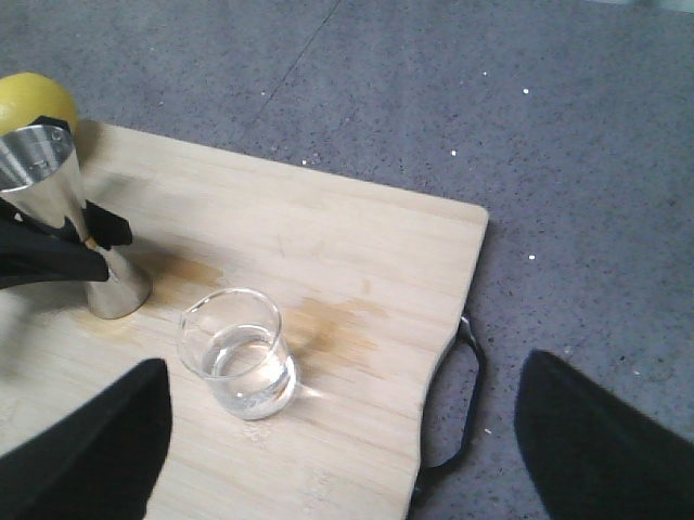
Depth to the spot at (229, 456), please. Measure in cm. ~27.1 centimeters
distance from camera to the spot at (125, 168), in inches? ~16.3 inches
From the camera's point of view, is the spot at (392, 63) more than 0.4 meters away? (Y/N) Y
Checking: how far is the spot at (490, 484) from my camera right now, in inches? ~10.7 inches
